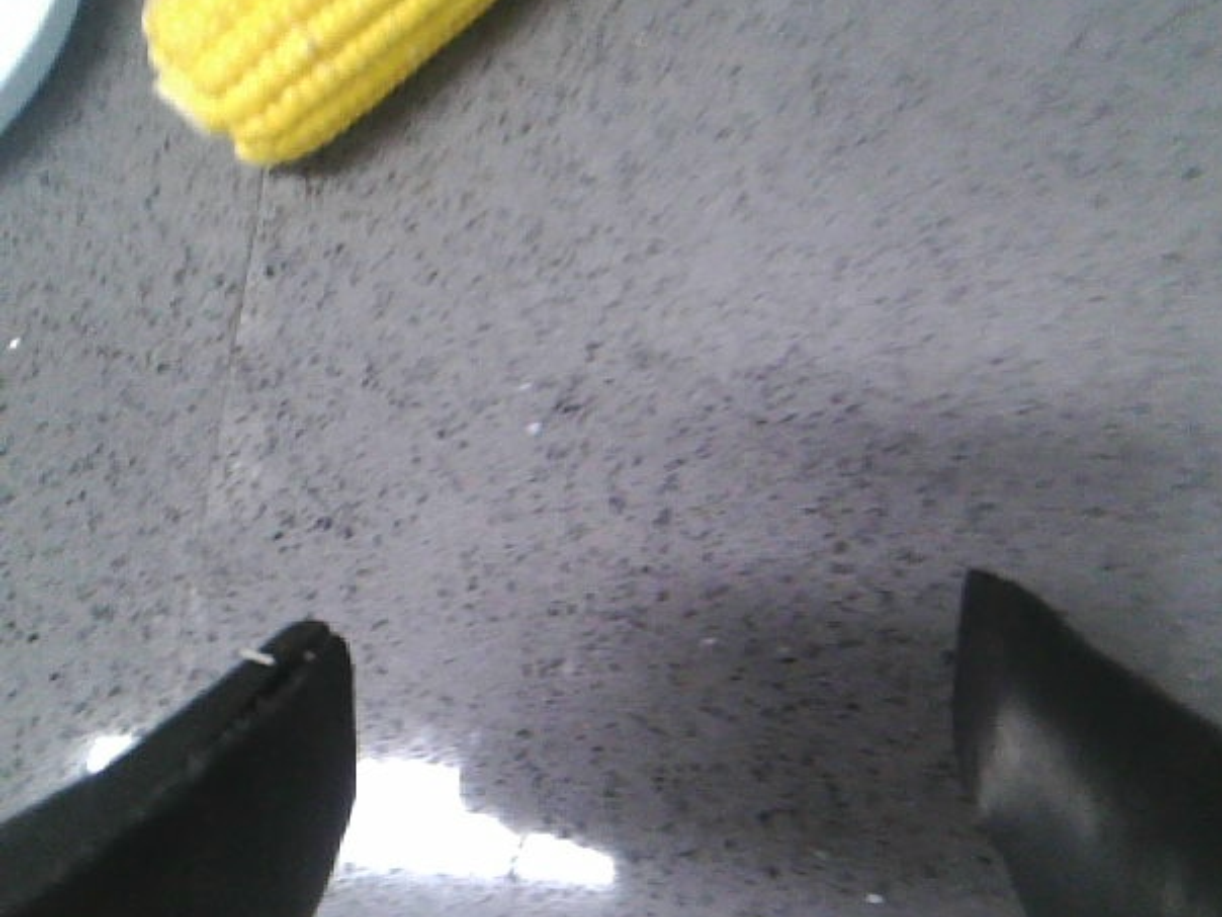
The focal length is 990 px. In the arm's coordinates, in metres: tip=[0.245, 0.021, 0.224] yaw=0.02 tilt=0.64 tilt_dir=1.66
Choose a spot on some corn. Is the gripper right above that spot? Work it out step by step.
Corn: at (276, 47)
Where the gripper would land: (689, 695)
Offset right in the picture ~ -0.087 m
Offset up in the picture ~ 0.140 m
Picture right, in the arm's axes = (cos(yaw), sin(yaw)) = (cos(0.02), sin(0.02)) = (1.000, 0.020)
Picture up, in the arm's axes = (-sin(yaw), cos(yaw)) = (-0.020, 1.000)
Move = offset right * picture right + offset up * picture up = -0.087 * (1.000, 0.020) + 0.140 * (-0.020, 1.000) = (-0.090, 0.138) m
Goal = tip + move = (0.245, 0.021) + (-0.090, 0.138) = (0.155, 0.159) m
Distance to move = sqrt((-0.090)**2 + 0.138**2) = 0.165 m
Lined up (within 0.02 m)? 0.165 >= 0.02, so no
